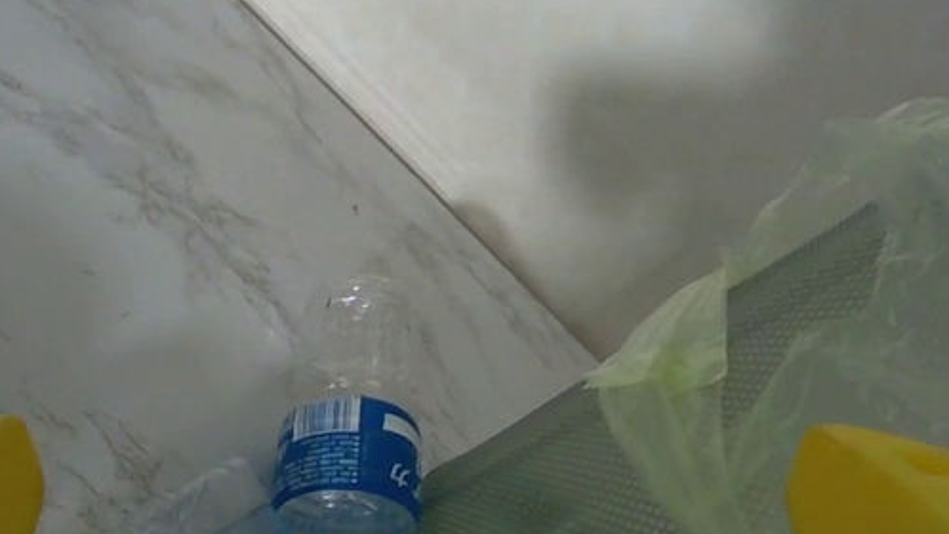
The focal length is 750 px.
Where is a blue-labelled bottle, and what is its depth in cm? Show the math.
Location: (345, 487)
Endpoints: (279, 460), (420, 460)
Size in pixels = 420 − 279 = 141 px
True size ≈ 6.0 cm
Distance = focal length × true size / size in pixels = 750 × 6.0 / 141 = 31.9 cm
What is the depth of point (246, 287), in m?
0.396
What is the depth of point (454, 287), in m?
0.540
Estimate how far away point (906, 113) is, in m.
0.220
